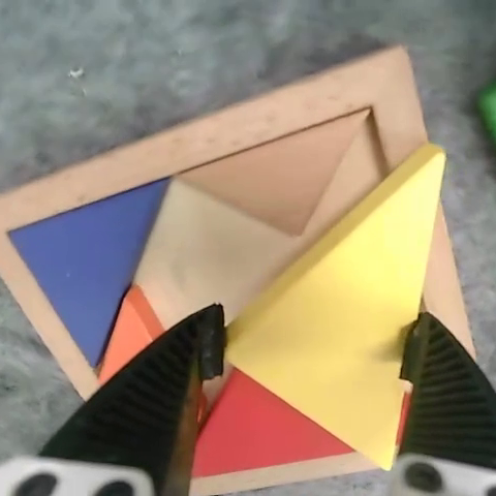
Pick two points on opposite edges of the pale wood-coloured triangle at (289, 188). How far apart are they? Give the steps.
Physical size ~ 2.5 cm
Edge pixels: (273, 141), (303, 228)
Apparent size = sqrt((303 - 273)**2 + (228 - 141)**2) = 92 px
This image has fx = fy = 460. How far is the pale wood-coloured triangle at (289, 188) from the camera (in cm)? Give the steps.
Depth = focal length * physical size / apparent size = 460 * 2.5 / 92 = 12.5 cm
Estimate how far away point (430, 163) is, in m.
0.107
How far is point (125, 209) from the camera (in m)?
0.126
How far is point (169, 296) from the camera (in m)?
0.141
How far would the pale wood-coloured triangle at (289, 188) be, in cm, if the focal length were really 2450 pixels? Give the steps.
Depth = focal length * physical size / apparent size = 2450 * 2.5 / 92 = 66.6 cm
